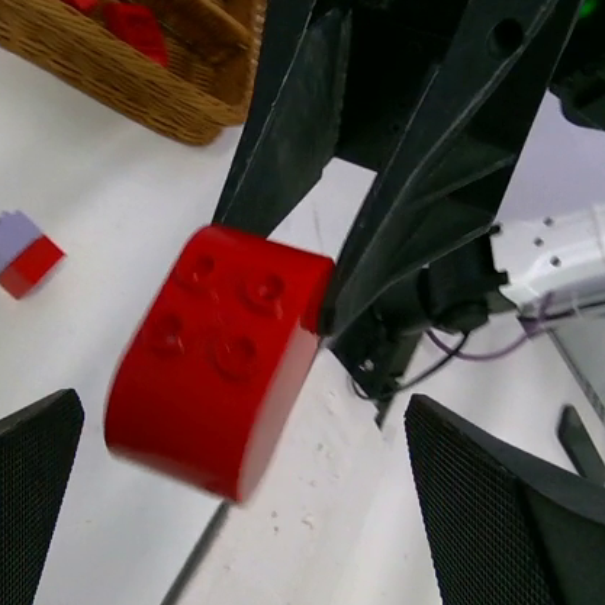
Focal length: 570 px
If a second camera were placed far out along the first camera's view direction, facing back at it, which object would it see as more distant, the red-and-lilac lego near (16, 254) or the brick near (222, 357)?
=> the brick
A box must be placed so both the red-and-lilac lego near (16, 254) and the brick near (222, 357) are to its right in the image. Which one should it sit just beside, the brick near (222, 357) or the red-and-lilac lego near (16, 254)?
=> the red-and-lilac lego
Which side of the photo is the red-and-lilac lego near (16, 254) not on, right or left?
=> right
